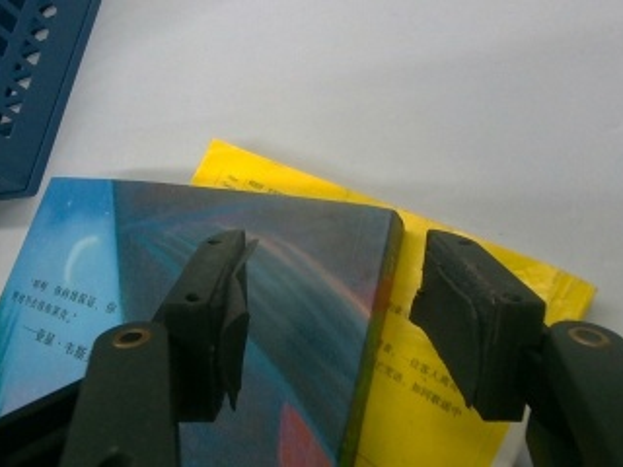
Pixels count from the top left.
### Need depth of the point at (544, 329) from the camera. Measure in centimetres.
7

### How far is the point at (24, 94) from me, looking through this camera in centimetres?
25

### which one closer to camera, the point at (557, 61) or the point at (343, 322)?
point at (343, 322)

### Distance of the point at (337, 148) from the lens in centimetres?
17

